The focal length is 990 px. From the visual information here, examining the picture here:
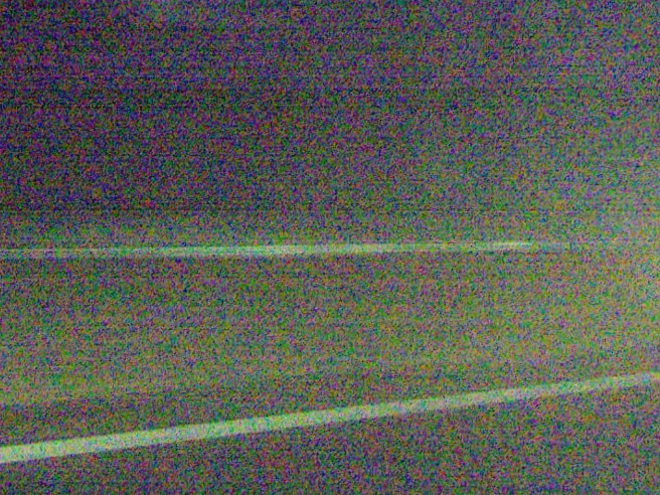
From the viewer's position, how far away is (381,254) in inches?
349

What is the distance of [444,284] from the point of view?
30.2 feet

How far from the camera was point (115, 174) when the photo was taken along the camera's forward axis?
35.6 m

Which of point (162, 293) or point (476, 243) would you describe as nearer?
point (162, 293)

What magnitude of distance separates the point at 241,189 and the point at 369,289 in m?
30.5

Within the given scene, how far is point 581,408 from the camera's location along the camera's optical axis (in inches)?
277

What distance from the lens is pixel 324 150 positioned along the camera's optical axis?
144 ft

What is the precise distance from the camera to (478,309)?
9.50 metres

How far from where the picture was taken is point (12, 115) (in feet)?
106

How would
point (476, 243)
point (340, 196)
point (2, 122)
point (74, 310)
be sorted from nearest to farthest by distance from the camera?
point (74, 310) < point (476, 243) < point (2, 122) < point (340, 196)

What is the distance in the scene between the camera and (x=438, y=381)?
7.62m

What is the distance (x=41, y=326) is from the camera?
22.3 feet

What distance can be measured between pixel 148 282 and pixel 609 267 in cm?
531

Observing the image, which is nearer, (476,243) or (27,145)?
(476,243)

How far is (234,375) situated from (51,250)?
1.67 m

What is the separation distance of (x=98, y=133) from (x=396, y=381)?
31344 millimetres

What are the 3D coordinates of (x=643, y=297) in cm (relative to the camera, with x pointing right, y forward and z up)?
(316, 1098, -47)

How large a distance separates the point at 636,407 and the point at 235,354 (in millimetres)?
2796

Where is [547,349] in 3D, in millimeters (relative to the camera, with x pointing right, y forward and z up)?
(1927, 9559, -872)

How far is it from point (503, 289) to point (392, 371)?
1920mm

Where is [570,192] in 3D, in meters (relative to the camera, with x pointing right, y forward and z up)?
(11.43, 50.70, 2.63)

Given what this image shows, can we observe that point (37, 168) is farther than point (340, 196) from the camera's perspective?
No

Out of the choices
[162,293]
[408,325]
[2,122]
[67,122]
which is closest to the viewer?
[162,293]
